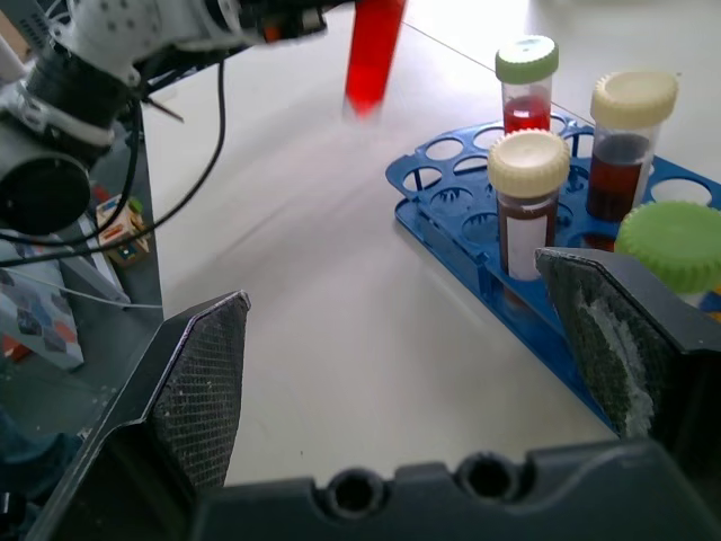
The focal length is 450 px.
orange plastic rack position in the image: No orange plastic rack visible.
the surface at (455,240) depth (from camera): 10.8 inches.
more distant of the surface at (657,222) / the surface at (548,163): The surface at (548,163).
